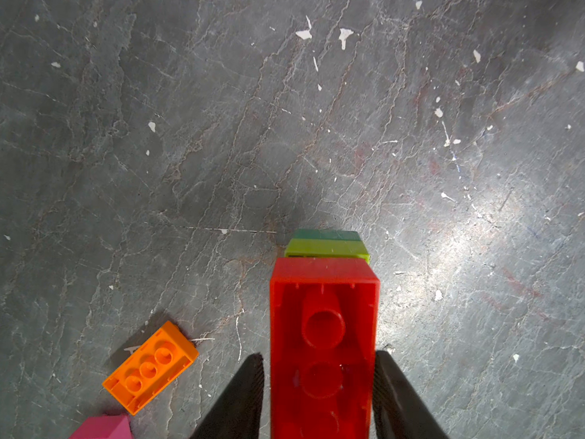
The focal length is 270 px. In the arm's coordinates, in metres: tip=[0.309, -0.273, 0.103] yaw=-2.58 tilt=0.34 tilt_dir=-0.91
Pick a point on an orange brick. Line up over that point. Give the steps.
Orange brick: at (168, 354)
Going straight down, the gripper lands at: (317, 371)
Error right in the picture ~ -0.110 m
Error up in the picture ~ -0.050 m, after correcting for the viewing angle (in raw pixels, the point is above the landing spot)
Picture right, in the arm's axes = (cos(yaw), sin(yaw)) = (cos(-2.58), sin(-2.58)) = (-0.846, -0.533)
Picture up, in the arm's axes = (-sin(yaw), cos(yaw)) = (0.533, -0.846)
Move = error right * picture right + error up * picture up = -0.110 * (-0.846, -0.533) + (-0.050) * (0.533, -0.846) = (0.066, 0.101) m
Goal = tip + move = (0.309, -0.273) + (0.066, 0.101) = (0.375, -0.172) m
Length of the move = sqrt(0.066**2 + 0.101**2) = 0.121 m
Lined up to begin with (within 0.02 m)? 0.121 >= 0.02, so no
